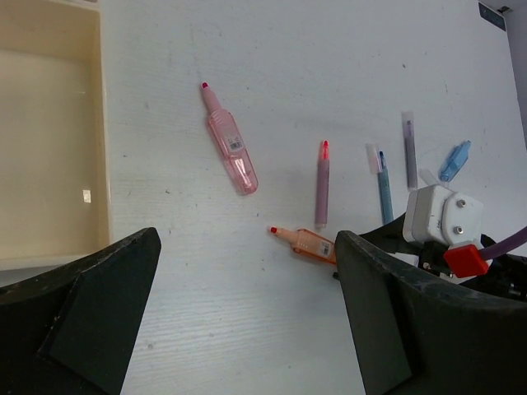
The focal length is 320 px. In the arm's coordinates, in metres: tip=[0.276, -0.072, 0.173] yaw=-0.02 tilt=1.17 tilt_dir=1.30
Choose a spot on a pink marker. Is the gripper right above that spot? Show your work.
Pink marker: at (230, 147)
Going straight down, the gripper lands at: (160, 252)
Offset right in the picture ~ 0.057 m
Offset up in the picture ~ 0.104 m
Picture right, in the arm's axes = (cos(yaw), sin(yaw)) = (cos(-0.02), sin(-0.02)) = (1.000, -0.020)
Picture up, in the arm's axes = (-sin(yaw), cos(yaw)) = (0.020, 1.000)
Move = offset right * picture right + offset up * picture up = 0.057 * (1.000, -0.020) + 0.104 * (0.020, 1.000) = (0.059, 0.103) m
New position = tip + move = (0.276, -0.072) + (0.059, 0.103) = (0.335, 0.031) m
Distance to move = sqrt(0.059**2 + 0.103**2) = 0.119 m
Lined up (within 0.02 m)? 0.119 >= 0.02, so no
